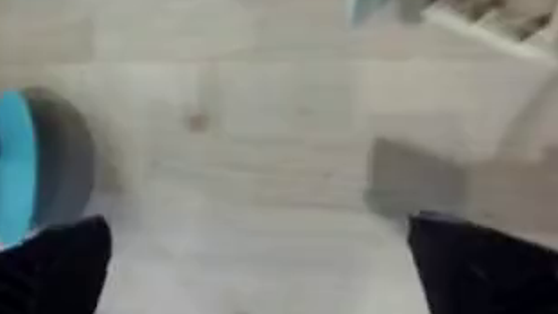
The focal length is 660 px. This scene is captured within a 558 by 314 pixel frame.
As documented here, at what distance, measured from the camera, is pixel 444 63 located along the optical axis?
0.359 meters

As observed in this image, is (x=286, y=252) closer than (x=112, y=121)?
Yes

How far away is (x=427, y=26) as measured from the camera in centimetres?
36.2

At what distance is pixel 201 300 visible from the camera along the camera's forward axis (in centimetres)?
43.8

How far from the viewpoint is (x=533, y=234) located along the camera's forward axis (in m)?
0.347

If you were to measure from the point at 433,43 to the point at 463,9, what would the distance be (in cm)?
2.7

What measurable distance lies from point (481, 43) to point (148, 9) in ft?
0.702

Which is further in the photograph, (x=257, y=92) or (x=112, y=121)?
(x=112, y=121)

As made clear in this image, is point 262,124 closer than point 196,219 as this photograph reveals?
Yes

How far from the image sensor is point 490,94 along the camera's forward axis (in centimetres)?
35.0

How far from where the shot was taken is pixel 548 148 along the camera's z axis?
0.341 metres

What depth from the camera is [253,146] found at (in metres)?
0.411

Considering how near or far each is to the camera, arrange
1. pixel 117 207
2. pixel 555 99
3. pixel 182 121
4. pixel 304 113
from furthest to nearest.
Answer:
pixel 117 207
pixel 182 121
pixel 304 113
pixel 555 99

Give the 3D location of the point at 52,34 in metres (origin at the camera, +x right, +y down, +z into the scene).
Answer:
(-0.163, -0.088, 0.472)

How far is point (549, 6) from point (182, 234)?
259 mm

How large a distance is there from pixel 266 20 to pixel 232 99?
53mm

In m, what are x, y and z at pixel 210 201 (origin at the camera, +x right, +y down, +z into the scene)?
(-0.045, 0.030, 0.428)

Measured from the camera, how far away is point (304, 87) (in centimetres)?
39.4

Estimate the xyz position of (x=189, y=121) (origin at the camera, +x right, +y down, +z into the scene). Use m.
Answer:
(-0.059, -0.023, 0.429)

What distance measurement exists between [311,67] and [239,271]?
0.456 ft

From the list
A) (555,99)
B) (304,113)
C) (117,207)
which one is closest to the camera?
(555,99)

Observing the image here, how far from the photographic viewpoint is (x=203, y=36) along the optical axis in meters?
0.419

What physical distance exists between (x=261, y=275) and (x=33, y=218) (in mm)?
176
